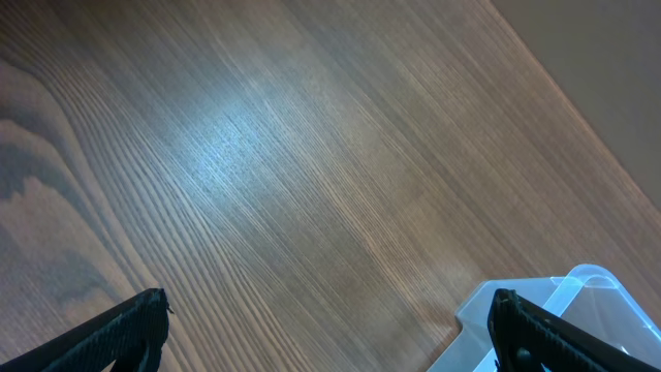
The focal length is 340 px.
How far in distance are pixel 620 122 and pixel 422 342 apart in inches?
17.32

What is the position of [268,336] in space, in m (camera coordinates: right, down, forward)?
(-0.065, 0.152, 0.340)

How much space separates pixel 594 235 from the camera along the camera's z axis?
44.5 centimetres

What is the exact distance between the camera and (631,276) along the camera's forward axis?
444 mm

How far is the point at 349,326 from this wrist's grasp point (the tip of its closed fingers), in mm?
288

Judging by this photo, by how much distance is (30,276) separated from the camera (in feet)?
1.016

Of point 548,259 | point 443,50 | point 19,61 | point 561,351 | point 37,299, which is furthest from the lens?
point 443,50

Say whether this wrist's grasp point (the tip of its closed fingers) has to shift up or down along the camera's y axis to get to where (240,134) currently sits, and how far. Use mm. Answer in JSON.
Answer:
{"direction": "up", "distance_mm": 92}

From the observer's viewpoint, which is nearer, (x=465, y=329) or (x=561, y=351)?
(x=561, y=351)

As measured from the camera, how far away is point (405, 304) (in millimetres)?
375

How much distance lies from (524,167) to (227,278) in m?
0.395

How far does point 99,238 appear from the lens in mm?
327

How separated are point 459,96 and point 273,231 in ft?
0.983

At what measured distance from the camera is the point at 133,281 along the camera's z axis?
32.6 centimetres

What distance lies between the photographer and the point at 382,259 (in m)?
0.380

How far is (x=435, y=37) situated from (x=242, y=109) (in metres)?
0.280

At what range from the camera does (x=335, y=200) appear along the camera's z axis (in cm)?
38.3

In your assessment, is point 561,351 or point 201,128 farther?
point 201,128

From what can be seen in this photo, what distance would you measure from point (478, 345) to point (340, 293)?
15.7 centimetres

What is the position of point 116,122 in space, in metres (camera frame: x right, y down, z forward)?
(-0.228, -0.068, 0.352)

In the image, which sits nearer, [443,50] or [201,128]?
[201,128]

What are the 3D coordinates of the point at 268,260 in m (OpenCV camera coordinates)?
(-0.067, 0.078, 0.355)

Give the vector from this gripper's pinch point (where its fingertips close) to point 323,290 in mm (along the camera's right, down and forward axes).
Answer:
(-8, 78, 265)

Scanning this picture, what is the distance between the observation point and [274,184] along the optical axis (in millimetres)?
373

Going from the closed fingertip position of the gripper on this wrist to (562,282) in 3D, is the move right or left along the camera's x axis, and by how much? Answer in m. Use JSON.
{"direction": "right", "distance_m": 0.192}

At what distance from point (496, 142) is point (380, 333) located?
28.5 cm

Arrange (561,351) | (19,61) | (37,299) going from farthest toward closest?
(19,61) > (37,299) > (561,351)
